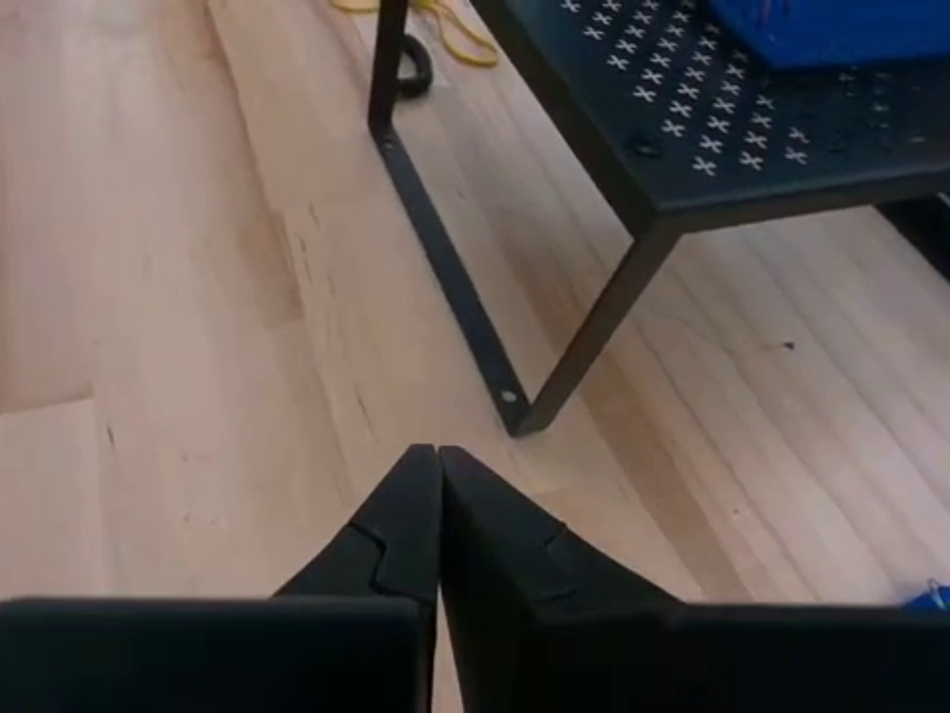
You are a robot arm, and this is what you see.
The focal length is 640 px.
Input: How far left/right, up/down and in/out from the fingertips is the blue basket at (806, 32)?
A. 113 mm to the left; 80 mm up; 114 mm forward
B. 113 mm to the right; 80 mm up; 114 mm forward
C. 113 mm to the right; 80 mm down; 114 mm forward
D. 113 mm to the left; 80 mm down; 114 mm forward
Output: B.
